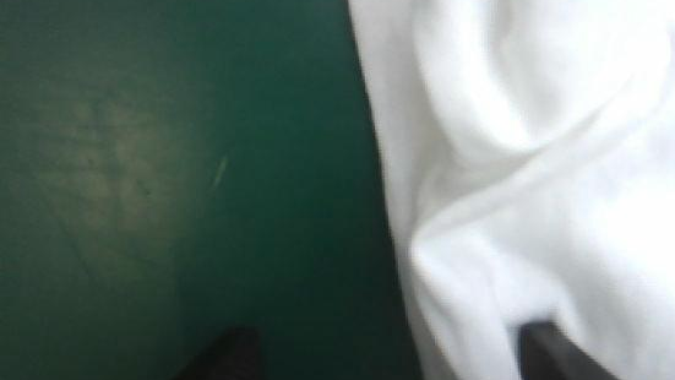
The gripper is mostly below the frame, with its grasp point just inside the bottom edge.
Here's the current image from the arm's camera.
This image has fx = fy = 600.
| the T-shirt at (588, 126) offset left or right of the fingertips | right 3 centimetres |
